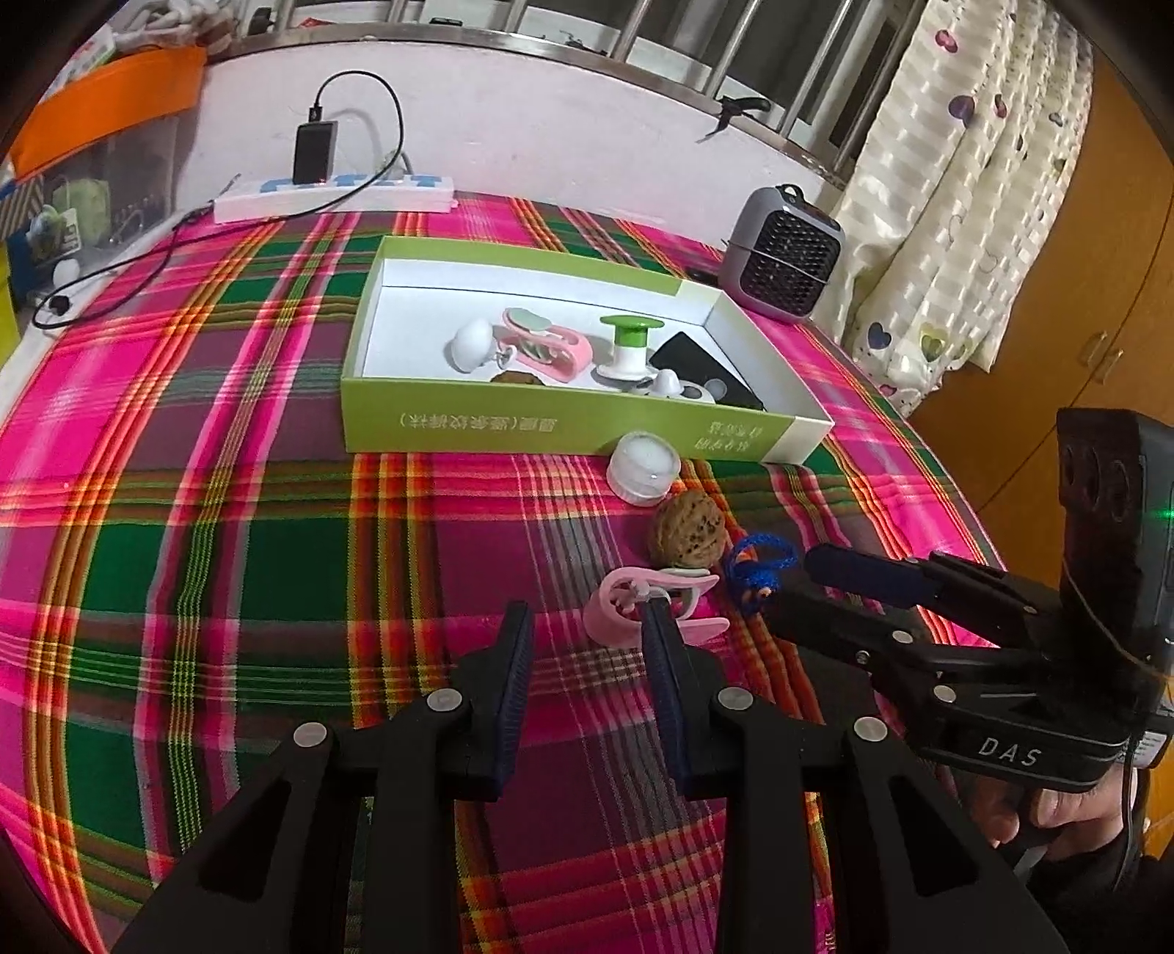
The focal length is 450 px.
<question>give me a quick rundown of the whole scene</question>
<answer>A bright plaid cloth covers the surface, with a shallow green and white box holding several small items near the middle. Between the box and the black gripper jaws are a small round white container, a walnut, a pink clip and something blue and stringy. A second gripper comes in from the right, and a white power strip, a small grey appliance with a grille and a patterned curtain are further back.</answer>
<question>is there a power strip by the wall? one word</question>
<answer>Yes</answer>
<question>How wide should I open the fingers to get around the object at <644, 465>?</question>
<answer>around 27 millimeters</answer>
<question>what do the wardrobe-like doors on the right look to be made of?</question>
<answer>They look like wood or a wood-effect panel.</answer>
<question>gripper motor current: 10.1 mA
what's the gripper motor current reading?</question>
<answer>The gripper motor current reads 10.1 mA.</answer>
